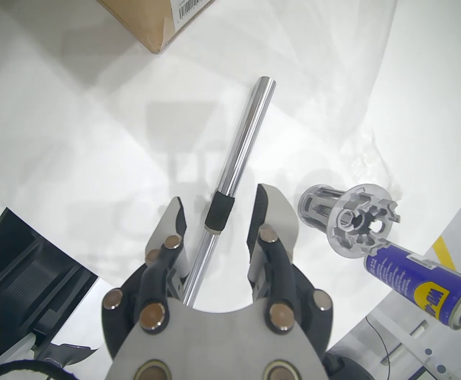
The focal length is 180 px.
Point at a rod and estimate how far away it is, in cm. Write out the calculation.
Location: (244, 144)
Edge pixels: (216, 187), (235, 194)
Apparent size = √((235 - 216)² + (194 - 187)²) = 20 px
True size ≈ 1.8 cm
Depth = focal length · true size / apparent size = 180 · 1.8 / 20 = 16.2 cm
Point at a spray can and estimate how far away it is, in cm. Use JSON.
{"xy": [411, 284], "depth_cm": 14.8}
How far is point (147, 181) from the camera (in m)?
0.159
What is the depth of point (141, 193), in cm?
16.0
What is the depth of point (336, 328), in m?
0.219
